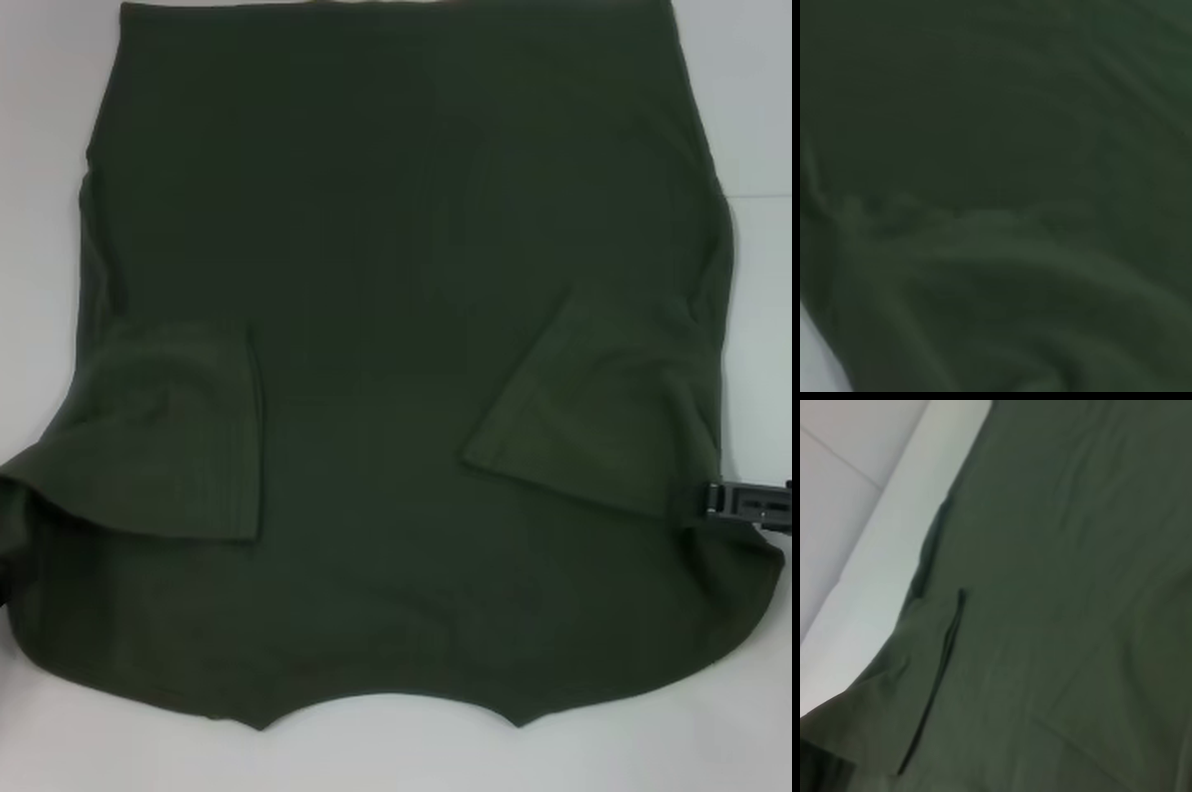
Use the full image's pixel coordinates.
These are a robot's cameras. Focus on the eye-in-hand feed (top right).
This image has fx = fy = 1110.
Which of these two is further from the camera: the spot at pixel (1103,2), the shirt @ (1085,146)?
the spot at pixel (1103,2)

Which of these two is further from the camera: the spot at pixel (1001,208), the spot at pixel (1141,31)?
the spot at pixel (1141,31)

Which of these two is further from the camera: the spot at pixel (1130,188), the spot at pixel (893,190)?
the spot at pixel (1130,188)

